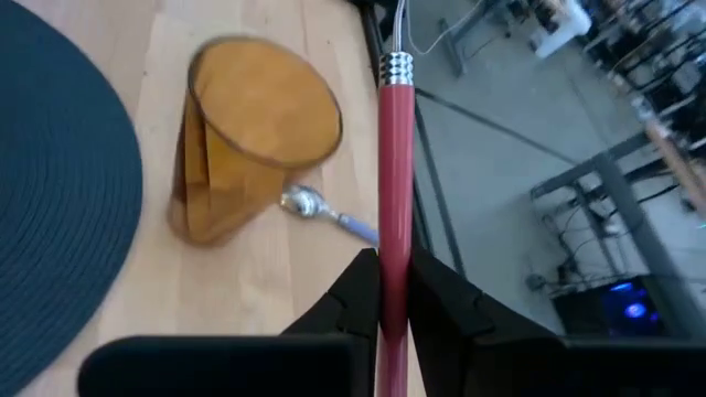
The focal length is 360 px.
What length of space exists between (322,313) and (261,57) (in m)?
0.18

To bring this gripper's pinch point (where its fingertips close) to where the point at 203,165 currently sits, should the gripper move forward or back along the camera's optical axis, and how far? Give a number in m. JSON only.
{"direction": "forward", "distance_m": 0.088}

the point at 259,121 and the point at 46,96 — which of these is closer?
the point at 259,121

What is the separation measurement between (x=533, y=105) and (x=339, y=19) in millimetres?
3482

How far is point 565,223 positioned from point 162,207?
2929 mm

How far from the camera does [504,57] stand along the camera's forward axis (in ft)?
11.89

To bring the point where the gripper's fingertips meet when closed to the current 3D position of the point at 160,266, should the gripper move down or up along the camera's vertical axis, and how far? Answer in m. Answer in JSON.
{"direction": "down", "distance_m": 0.030}

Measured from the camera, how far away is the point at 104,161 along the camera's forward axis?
0.28 metres

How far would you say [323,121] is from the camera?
217 millimetres

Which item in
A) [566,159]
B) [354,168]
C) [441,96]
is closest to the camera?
[354,168]

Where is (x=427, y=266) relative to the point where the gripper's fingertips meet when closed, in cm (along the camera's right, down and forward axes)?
(0.8, -0.2, -2.1)

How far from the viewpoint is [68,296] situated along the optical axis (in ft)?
0.75

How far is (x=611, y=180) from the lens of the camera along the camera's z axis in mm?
2229

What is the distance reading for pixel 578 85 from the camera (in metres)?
4.69

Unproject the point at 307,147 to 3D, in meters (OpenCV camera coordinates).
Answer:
(-0.028, -0.033, 0.217)

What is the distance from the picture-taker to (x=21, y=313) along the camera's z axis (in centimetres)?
21.1

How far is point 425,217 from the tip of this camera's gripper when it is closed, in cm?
33.9

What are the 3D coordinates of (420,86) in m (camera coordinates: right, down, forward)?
(0.455, -0.777, 2.415)

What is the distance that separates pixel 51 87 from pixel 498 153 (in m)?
2.67

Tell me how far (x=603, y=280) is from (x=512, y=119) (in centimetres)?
147.3

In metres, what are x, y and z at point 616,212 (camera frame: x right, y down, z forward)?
(1.771, 0.074, 2.387)

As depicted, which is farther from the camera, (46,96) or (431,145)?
(431,145)

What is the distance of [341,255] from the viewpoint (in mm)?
364

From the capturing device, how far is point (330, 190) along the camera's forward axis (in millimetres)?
395

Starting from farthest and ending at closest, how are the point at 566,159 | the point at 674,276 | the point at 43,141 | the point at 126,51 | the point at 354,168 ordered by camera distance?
the point at 566,159 → the point at 674,276 → the point at 354,168 → the point at 126,51 → the point at 43,141

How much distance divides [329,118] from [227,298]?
168 millimetres

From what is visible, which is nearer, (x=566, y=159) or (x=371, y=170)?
(x=371, y=170)
